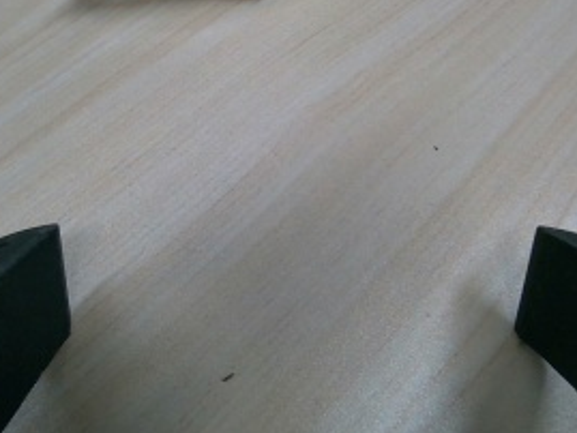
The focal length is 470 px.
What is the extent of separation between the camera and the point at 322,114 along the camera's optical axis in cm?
12.3

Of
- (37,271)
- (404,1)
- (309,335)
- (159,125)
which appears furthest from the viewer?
(404,1)

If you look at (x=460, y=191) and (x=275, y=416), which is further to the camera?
(x=460, y=191)

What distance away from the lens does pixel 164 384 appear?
91mm

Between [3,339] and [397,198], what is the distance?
0.283ft

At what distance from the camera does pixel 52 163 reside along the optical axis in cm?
11.0

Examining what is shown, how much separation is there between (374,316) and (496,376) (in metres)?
0.026

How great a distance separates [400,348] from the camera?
98 millimetres

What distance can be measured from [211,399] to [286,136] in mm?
65

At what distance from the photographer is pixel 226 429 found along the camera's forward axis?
0.289 ft

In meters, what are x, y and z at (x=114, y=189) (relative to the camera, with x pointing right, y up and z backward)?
(-0.042, 0.006, -0.108)

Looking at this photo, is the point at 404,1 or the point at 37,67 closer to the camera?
the point at 37,67

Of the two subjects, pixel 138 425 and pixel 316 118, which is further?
pixel 316 118

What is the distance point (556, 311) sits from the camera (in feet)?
0.268

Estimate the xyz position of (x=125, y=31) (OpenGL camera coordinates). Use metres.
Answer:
(-0.048, 0.054, -0.131)

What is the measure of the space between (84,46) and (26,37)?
1.8cm

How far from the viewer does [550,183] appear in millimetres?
118

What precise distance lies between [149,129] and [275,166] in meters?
0.034

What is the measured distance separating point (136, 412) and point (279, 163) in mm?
64

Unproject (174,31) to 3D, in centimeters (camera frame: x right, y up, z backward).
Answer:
(-3.3, 5.4, -13.3)

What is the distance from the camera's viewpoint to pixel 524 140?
0.124m

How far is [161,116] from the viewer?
4.68 inches

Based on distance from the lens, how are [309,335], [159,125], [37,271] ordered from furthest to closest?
[159,125], [309,335], [37,271]
